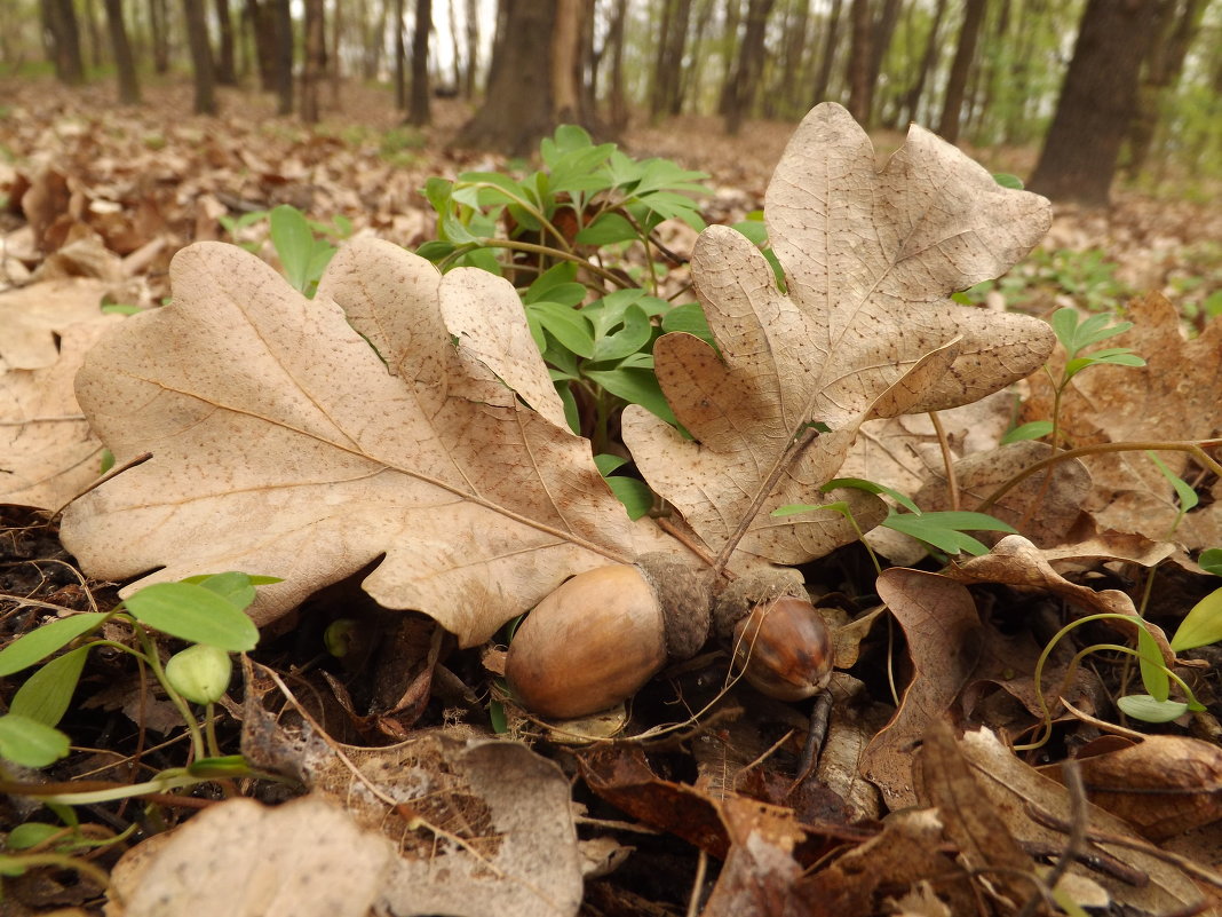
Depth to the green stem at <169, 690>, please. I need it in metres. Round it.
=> Its depth is about 0.12 metres.
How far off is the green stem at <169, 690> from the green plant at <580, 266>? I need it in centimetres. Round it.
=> ~13 centimetres
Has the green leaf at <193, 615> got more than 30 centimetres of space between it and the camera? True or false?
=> False
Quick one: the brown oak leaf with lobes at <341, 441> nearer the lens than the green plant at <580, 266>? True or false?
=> True
